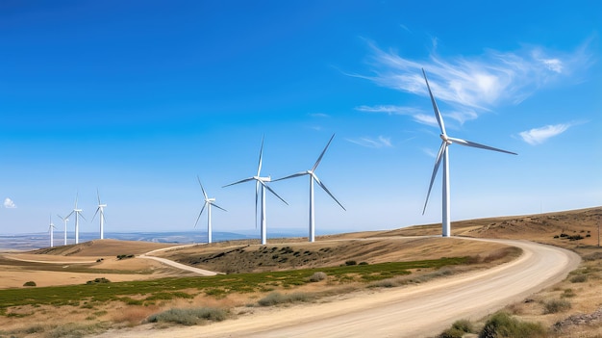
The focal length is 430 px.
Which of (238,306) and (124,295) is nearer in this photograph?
(238,306)

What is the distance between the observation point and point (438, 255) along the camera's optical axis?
253 ft

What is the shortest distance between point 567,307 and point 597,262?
3316 cm

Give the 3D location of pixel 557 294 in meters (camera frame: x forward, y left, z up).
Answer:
(33.75, -19.92, -9.72)

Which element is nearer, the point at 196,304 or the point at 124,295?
the point at 196,304

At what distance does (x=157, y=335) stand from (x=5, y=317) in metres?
19.6

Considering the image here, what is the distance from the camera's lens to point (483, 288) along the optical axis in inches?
1586

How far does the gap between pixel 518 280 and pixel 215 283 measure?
3784 centimetres

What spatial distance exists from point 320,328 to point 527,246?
2615 inches

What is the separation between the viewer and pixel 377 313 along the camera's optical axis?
31.8m

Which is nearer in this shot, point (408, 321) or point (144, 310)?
point (408, 321)

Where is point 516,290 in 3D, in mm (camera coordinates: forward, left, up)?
(38469, -19130, -10737)

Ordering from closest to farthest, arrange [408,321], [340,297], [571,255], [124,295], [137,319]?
1. [408,321]
2. [137,319]
3. [340,297]
4. [124,295]
5. [571,255]

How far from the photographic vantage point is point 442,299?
117ft

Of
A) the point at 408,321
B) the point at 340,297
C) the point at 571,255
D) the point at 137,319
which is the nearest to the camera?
the point at 408,321

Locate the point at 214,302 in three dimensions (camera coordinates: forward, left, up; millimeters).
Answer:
(42375, 8401, -13047)

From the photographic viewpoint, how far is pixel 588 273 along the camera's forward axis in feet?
145

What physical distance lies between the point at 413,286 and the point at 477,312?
1516 centimetres

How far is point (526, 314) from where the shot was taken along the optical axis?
27.0m

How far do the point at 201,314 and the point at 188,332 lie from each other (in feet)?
12.9

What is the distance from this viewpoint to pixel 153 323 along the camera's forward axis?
31453mm

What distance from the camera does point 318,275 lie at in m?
56.0

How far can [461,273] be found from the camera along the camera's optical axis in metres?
52.6
